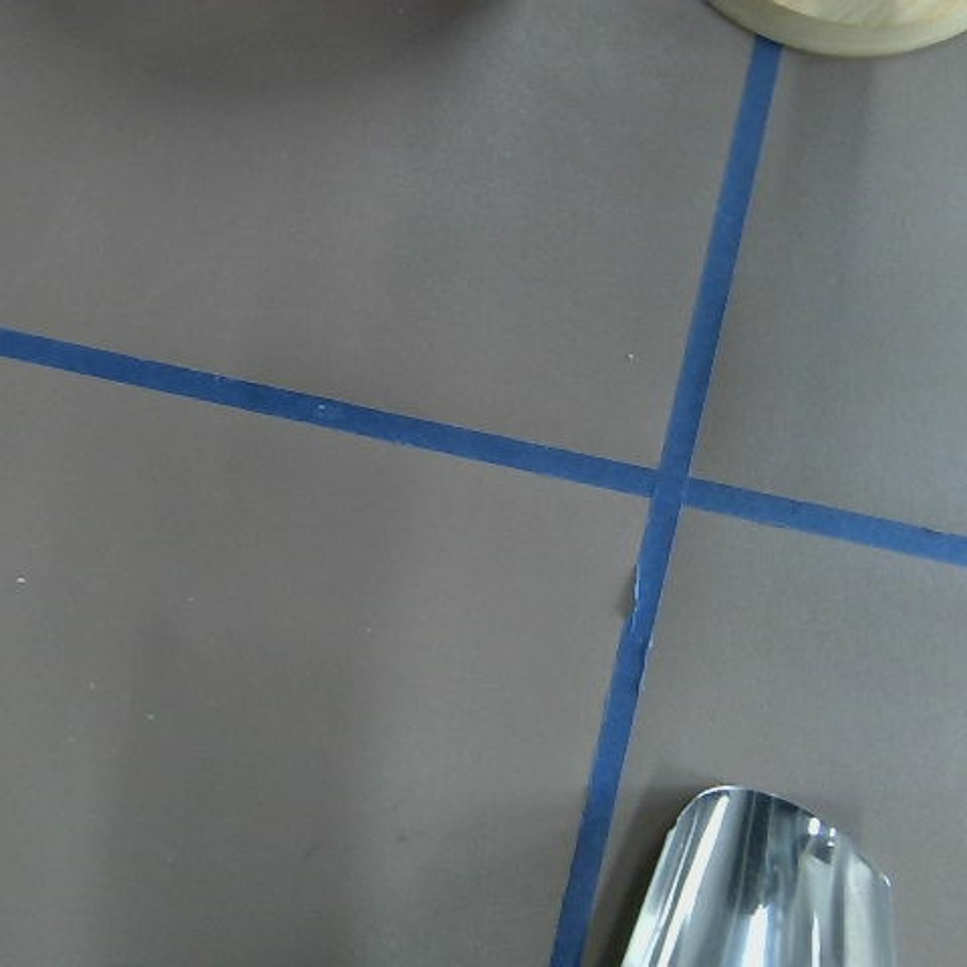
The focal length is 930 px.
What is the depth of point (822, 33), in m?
0.314
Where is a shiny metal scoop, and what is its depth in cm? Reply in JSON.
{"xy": [760, 885], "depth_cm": 30.3}
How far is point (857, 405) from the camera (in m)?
0.315
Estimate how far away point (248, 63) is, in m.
0.330
